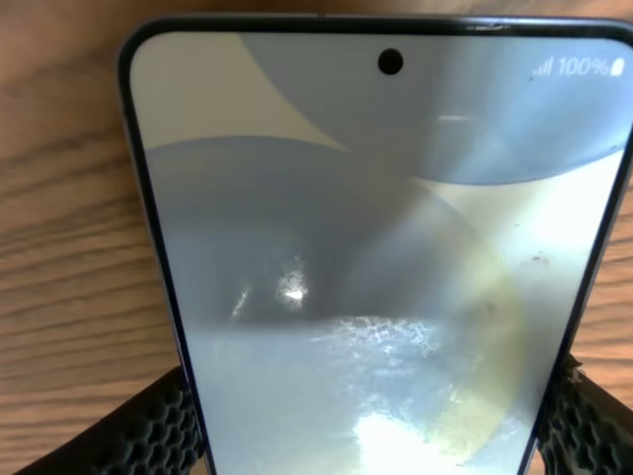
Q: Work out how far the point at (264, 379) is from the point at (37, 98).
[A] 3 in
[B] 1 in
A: A
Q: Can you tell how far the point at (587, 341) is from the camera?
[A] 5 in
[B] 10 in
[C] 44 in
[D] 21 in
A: A
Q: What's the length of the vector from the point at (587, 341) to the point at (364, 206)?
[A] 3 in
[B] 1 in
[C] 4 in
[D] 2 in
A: C
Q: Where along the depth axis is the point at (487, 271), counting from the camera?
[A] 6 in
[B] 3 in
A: B
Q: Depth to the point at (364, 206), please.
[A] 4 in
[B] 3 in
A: B
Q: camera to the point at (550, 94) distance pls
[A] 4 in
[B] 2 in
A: B
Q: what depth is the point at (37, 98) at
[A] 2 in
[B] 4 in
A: B
